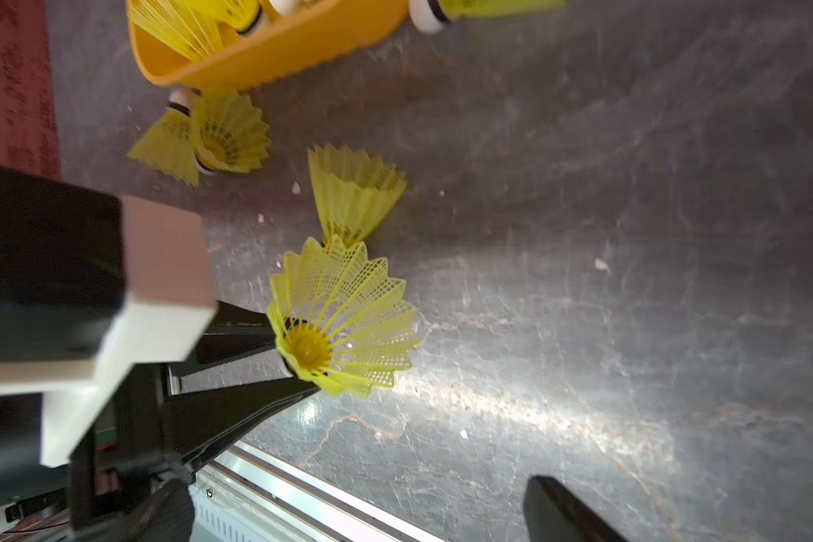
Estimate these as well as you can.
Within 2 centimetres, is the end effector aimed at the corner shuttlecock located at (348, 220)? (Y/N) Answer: N
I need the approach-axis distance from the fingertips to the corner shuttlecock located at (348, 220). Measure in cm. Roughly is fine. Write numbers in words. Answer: fifteen centimetres
